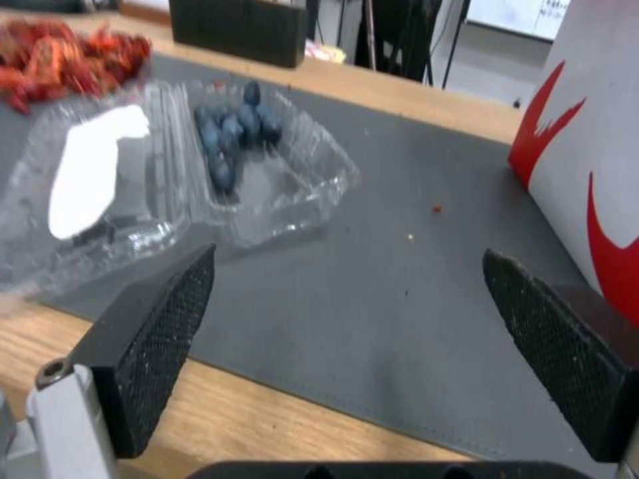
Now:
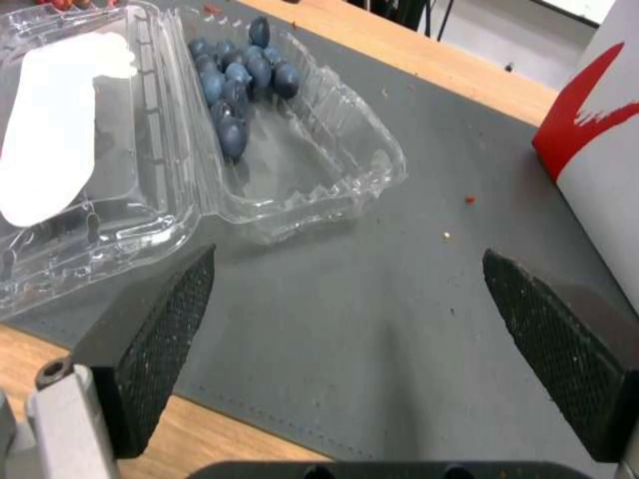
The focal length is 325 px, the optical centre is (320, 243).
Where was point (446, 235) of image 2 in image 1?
[410, 237]
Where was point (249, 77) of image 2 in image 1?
[242, 129]
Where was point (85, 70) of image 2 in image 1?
[111, 134]
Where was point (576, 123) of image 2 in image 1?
[536, 134]
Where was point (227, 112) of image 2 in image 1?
[221, 155]
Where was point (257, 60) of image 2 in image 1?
[248, 114]
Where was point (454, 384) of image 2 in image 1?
[400, 343]
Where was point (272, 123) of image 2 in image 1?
[261, 163]
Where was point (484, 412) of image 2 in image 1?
[425, 363]
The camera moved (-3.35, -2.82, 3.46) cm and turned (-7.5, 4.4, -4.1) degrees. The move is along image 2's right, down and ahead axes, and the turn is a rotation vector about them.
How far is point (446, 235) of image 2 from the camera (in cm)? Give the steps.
Same point in image 1: (410, 237)
Lens distortion: small
Corrected for the turn = (410, 237) rotated by (7.5, -4.4, 4.1) degrees = (386, 200)
Parallax in x = 386 − 446 = -60 px
Pixels from centre = 386 − 320 = 66 px
Depth = (focal length × move right − pixels from centre × move ahead) ÷ parallax = (325 × (-3.35) − 66 × 3.46) ÷ (-60) = (-1088.75 − 228.36) ÷ (-60) = -1317.11 ÷ (-60) = 22.0 cm
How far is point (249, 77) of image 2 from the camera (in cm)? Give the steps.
Same point in image 1: (242, 129)
Lens distortion: small, but non-square pixels can throw off triangulation
Depth by eye ≈ 24.0 cm
